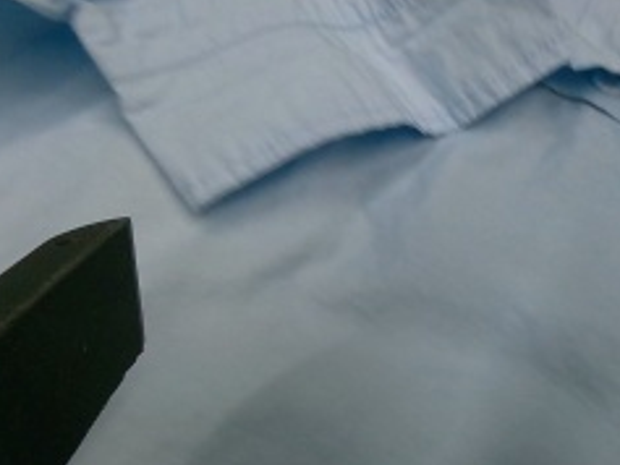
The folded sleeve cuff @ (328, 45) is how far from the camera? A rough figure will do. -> 20 centimetres
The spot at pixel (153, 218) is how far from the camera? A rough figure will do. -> 16 centimetres
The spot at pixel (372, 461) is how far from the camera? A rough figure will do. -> 13 centimetres
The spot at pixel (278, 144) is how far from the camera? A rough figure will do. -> 18 centimetres
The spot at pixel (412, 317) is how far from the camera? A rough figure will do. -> 14 centimetres
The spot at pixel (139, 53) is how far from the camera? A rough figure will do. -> 19 centimetres
